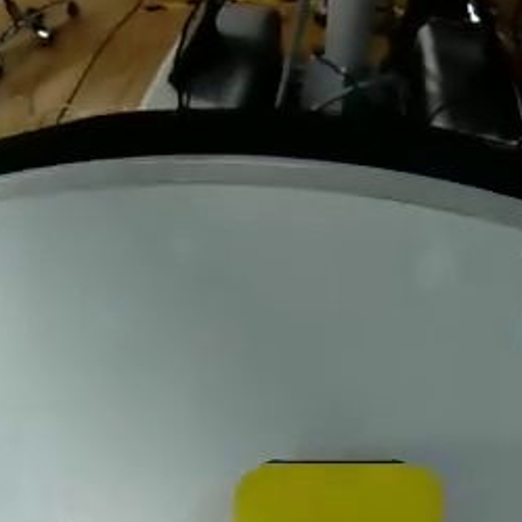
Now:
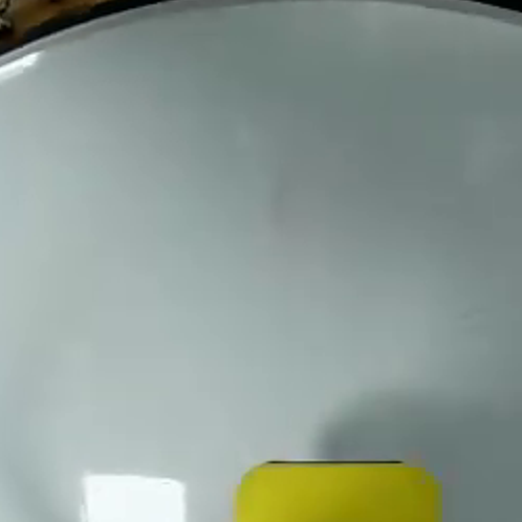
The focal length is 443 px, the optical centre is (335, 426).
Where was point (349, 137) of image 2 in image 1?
[124, 457]
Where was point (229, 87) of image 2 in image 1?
[19, 353]
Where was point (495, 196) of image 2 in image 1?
out of view
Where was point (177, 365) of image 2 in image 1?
out of view
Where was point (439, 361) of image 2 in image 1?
out of view
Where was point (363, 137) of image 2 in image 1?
[140, 458]
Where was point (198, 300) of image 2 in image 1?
out of view
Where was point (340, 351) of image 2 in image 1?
out of view
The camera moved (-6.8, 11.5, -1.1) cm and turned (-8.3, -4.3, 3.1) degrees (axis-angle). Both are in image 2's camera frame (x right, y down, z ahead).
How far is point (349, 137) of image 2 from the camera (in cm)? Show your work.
In image 1: (124, 457)
Lens distortion: too large to triangulate
Depth by eye ~ 15.7 cm
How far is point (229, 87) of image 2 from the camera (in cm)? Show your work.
In image 1: (19, 353)
Lens distortion: too large to triangulate
Depth by eye ~ 15.7 cm
